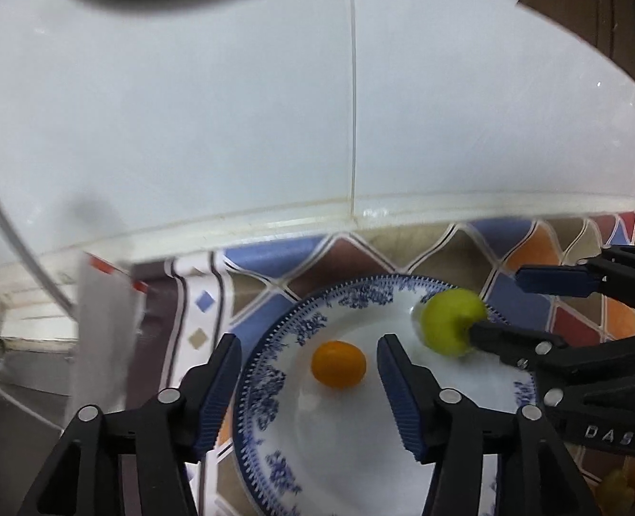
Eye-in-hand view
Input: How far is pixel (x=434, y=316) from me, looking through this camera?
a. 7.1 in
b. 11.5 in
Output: a
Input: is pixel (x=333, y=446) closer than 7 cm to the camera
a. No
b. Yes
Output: a
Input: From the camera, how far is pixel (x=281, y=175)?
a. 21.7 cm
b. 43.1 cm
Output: a
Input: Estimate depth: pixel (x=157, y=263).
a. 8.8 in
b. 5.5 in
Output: a
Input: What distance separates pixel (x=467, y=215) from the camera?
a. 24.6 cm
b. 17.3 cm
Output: a
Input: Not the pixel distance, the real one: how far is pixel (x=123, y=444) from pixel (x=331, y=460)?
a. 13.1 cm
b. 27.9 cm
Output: a
